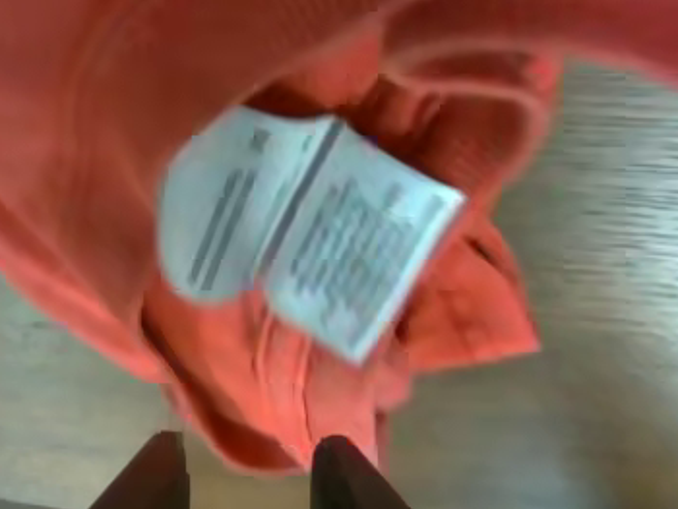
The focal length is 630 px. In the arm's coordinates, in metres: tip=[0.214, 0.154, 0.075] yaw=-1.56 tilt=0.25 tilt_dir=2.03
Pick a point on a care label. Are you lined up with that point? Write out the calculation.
Care label: at (246, 217)
Spot straight below the gripper: (301, 280)
Gap right in the picture ≈ -0.013 m
Gap up in the picture ≈ 0.012 m
Picture right, in the arm's axes = (cos(yaw), sin(yaw)) = (cos(-1.56), sin(-1.56)) = (0.011, -1.000)
Picture up, in the arm's axes = (-sin(yaw), cos(yaw)) = (1.000, 0.011)
Move = gap right · picture right + gap up · picture up = -0.013 · (0.011, -1.000) + 0.012 · (1.000, 0.011) = (0.012, 0.013) m
New position = tip + move = (0.214, 0.154) + (0.012, 0.013) = (0.226, 0.167) m
Distance to move = √(0.012² + 0.013²) = 0.018 m
Lined up (within 0.02 m)? 0.018 < 0.02, so yes
